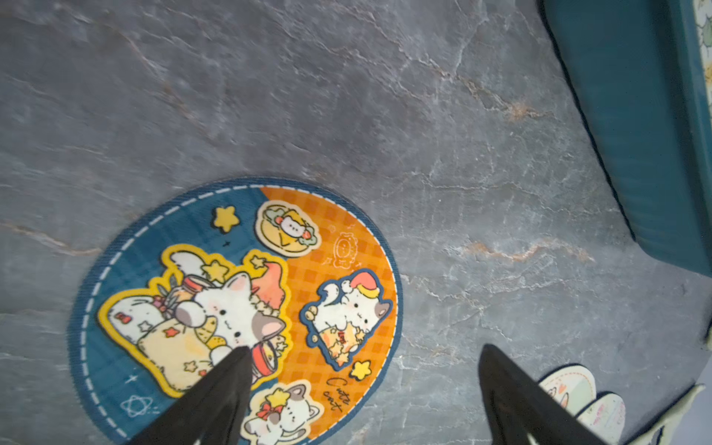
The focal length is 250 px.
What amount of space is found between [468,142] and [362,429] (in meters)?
0.22

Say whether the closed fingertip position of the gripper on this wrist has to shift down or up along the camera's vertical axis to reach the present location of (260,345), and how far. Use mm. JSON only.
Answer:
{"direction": "down", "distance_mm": 21}

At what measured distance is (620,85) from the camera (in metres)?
0.16

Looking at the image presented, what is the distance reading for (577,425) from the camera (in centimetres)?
6.0

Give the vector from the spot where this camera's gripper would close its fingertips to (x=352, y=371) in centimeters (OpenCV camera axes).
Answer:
(-0.3, 5.1, 8.3)

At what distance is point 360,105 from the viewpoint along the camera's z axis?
14.2 cm

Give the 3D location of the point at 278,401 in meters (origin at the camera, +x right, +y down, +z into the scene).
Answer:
(-0.052, 0.112, 0.163)

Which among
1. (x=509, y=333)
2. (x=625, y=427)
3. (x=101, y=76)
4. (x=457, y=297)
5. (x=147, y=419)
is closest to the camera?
(x=101, y=76)

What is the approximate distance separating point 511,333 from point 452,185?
15.6 centimetres

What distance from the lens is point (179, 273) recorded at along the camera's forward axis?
0.421 ft

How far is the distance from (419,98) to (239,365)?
157mm

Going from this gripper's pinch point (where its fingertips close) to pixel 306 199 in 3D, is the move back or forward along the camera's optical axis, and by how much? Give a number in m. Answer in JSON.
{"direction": "forward", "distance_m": 0.047}

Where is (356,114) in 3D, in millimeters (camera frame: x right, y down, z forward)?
(0, -56, 143)

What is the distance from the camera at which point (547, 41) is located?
178 mm

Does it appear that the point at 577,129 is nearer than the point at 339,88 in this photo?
No

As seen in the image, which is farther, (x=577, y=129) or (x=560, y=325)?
(x=560, y=325)

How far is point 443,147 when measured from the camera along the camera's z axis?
16.7 cm

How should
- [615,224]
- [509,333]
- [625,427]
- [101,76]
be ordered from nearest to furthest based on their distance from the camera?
[101,76] < [509,333] < [615,224] < [625,427]

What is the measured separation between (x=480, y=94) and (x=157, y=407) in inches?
10.44

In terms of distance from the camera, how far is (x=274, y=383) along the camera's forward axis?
0.16 m

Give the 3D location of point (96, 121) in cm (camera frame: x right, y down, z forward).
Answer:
(-11.1, -3.9, 10.7)

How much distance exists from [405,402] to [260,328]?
0.449 ft

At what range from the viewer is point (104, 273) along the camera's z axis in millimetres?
118

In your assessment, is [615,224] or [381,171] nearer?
[381,171]

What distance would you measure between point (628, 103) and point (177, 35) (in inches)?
10.32

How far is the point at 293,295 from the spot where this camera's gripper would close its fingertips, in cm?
6.9

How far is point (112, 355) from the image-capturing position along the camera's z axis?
0.414 feet
